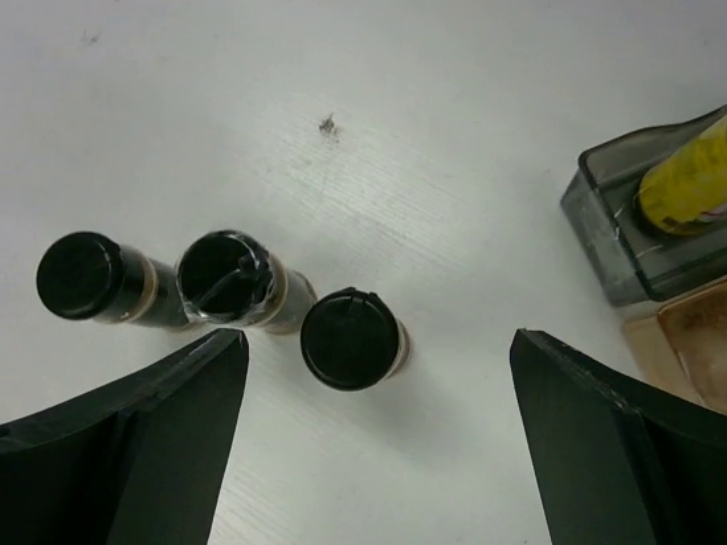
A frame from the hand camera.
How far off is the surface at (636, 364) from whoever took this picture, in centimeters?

That's 28.9 centimeters.

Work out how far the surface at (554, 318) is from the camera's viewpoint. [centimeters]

That's 29.9 centimeters.

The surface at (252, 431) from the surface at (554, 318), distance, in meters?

Around 0.190 meters.

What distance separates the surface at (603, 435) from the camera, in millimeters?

Maybe 88 millimeters.

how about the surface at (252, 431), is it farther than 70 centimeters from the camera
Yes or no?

No

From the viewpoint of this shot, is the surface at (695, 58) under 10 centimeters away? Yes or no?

No

